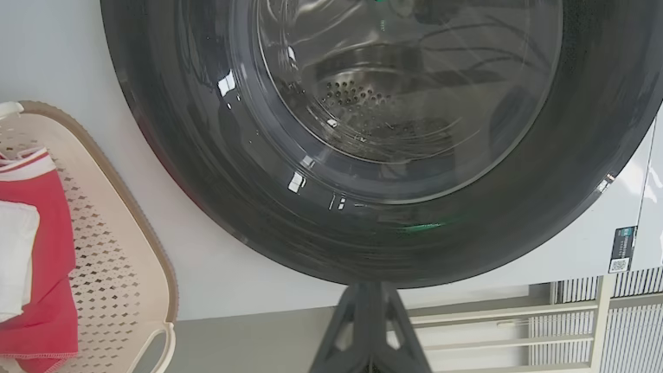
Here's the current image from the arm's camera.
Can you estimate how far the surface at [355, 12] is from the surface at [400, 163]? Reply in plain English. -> Estimated: 163mm.
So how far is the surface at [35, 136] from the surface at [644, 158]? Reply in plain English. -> Around 653mm.
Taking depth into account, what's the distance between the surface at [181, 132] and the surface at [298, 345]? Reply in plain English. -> Approximately 1015mm.
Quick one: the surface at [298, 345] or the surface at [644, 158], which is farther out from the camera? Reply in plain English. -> My answer is the surface at [298, 345].
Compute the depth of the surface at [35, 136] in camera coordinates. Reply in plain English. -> 473mm, roughly.
